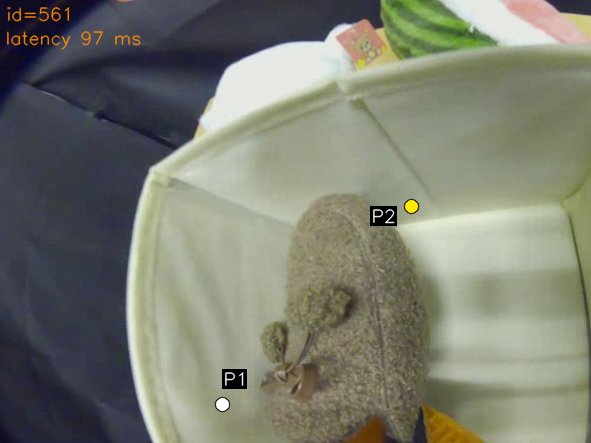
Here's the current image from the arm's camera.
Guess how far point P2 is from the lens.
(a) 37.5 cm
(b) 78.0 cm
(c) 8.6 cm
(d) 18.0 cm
(d) 18.0 cm
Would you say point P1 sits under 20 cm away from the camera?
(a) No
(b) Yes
(b) Yes
